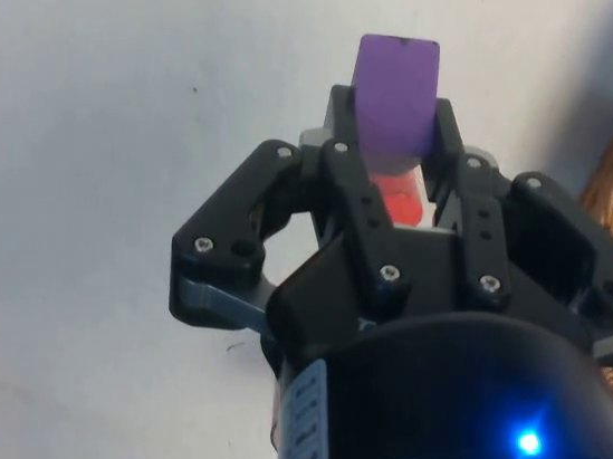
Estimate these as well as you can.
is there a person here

No.

